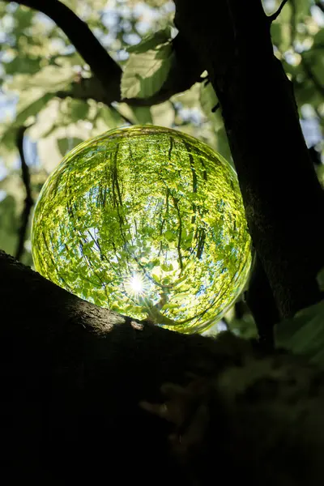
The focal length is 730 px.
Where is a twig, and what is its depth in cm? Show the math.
Pixel: (27, 193)
Edge pixels: (19, 259), (24, 126)
Size in pixels = √((24 - 19)² + (259 - 126)²) = 133 px
Actual size ≈ 8.0 cm
Distance = focal length × actual size / size in pixels = 730 × 8.0 / 133 = 43.9 cm
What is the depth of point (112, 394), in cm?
21.4
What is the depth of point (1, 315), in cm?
22.7
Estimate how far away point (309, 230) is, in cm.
25.1
